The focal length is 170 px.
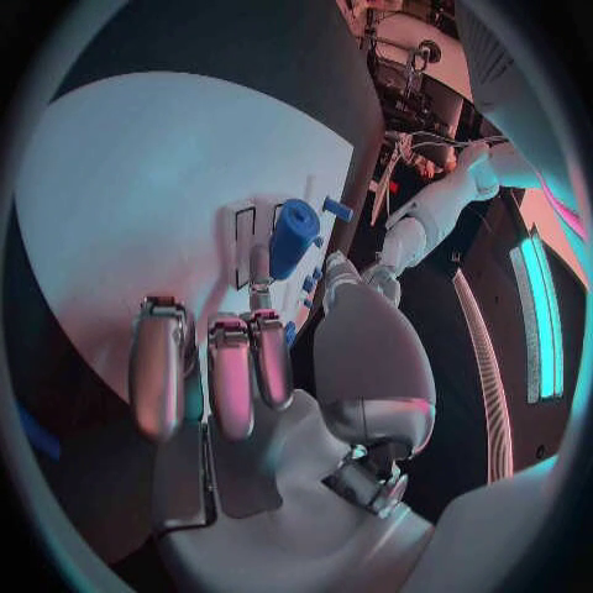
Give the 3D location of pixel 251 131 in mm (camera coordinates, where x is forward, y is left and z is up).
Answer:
(91, 28, 90)

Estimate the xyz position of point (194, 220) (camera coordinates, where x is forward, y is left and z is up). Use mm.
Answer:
(88, 60, 37)

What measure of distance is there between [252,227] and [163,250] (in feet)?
0.212

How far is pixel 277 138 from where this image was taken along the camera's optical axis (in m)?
0.112

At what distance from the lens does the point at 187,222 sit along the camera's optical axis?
0.084 m

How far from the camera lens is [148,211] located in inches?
2.41

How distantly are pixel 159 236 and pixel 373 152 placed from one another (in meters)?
0.587

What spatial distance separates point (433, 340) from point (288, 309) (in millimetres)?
1701

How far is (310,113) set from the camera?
0.127 m

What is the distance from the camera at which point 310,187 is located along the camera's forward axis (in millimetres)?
189

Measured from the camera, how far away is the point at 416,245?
0.292 metres

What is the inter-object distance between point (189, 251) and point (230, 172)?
4.9 cm

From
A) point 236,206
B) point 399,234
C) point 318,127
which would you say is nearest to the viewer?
point 236,206

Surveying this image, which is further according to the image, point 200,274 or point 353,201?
point 353,201

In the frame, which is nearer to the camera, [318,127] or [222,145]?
[222,145]

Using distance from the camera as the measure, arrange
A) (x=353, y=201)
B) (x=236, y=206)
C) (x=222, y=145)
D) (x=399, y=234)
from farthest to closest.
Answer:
(x=353, y=201)
(x=399, y=234)
(x=236, y=206)
(x=222, y=145)

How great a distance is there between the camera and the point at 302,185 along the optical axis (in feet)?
0.568

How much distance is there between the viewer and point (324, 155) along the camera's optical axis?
18.3cm

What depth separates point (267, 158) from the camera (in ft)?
0.376

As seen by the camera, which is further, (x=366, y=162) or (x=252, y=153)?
(x=366, y=162)

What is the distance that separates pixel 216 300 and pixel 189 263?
4.4 cm

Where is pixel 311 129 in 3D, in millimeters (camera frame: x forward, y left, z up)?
(141, -20, 139)

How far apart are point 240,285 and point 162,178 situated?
90mm
